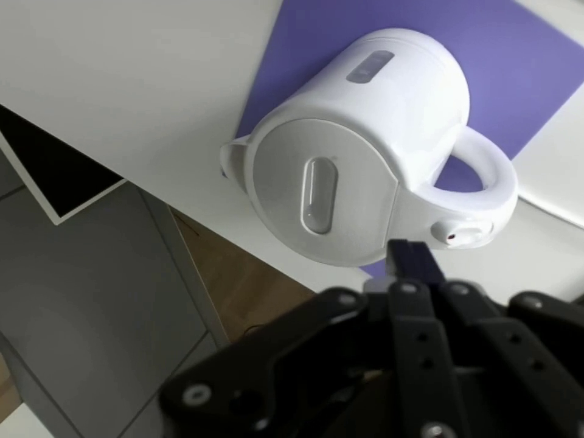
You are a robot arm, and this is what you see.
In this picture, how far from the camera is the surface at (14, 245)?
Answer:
approximately 1.37 m
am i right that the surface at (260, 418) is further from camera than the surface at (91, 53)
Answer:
nope
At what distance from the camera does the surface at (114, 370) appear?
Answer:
approximately 1.68 m
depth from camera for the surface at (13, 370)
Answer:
approximately 1.38 m
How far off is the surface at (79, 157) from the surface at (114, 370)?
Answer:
approximately 0.82 m
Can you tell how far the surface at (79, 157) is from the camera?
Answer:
approximately 1.31 m
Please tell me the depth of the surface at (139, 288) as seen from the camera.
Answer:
approximately 1.78 m
